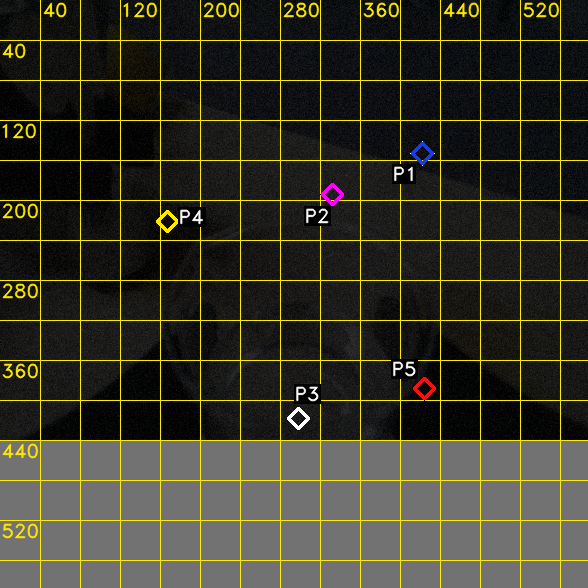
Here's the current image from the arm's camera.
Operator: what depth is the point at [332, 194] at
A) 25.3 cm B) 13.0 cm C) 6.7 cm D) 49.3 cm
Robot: A) 25.3 cm
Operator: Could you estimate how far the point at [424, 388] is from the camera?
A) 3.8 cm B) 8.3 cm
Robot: B) 8.3 cm
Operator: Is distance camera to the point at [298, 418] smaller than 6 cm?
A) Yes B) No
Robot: B) No
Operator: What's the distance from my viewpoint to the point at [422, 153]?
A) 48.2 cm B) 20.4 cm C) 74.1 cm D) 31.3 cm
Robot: D) 31.3 cm
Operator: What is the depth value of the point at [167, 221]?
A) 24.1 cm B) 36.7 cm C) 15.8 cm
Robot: A) 24.1 cm
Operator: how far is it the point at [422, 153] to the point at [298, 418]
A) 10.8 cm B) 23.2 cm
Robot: B) 23.2 cm
